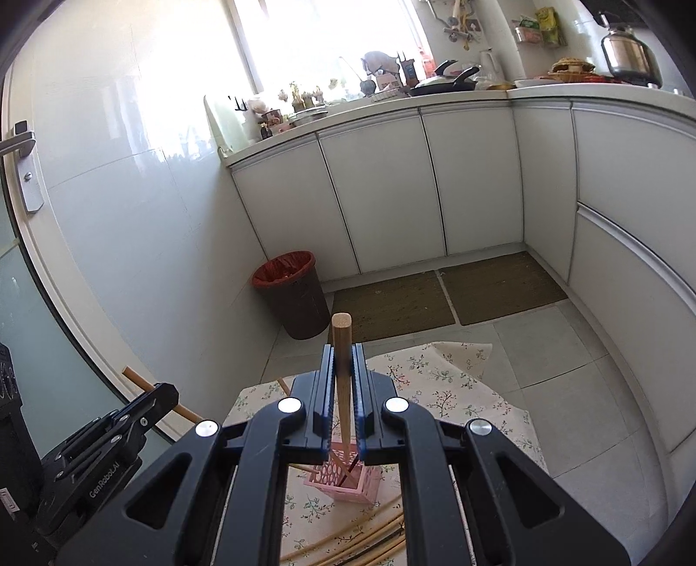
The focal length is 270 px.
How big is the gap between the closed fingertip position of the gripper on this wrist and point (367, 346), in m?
0.85

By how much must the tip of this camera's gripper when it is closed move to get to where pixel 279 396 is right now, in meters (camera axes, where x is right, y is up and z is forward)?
(-0.137, -0.198, 0.403)

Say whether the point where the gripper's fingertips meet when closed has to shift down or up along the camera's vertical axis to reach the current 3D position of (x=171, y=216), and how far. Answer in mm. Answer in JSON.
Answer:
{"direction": "up", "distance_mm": 246}

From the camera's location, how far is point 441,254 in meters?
1.14

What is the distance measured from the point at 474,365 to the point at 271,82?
1.78 meters

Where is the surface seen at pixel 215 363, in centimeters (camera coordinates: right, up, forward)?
(-39.5, -23.4, 74.0)

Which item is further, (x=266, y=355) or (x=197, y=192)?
(x=266, y=355)

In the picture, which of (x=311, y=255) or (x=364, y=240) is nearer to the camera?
(x=311, y=255)

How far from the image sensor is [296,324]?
1056 millimetres

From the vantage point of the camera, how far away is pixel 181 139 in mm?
692

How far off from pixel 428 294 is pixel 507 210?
1.716 feet

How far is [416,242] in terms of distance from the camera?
1113 mm

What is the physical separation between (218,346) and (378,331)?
579 mm

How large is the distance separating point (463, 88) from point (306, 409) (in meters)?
1.21

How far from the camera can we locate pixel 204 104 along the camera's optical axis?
2.661ft

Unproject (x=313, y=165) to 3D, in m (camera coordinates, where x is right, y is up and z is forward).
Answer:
(-0.114, 0.471, 0.959)

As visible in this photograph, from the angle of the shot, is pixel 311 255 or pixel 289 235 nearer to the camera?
pixel 311 255

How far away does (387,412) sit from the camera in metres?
0.07

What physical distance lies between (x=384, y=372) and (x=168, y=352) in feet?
1.75

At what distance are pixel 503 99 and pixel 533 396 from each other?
1.05 m

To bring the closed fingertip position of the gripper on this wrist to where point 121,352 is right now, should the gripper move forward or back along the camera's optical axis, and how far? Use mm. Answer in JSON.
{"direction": "forward", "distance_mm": 208}

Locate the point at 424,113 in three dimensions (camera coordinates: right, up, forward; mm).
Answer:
(299, 642, 806)

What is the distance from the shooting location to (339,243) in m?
1.14

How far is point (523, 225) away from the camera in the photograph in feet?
3.28

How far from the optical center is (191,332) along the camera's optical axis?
0.67 m
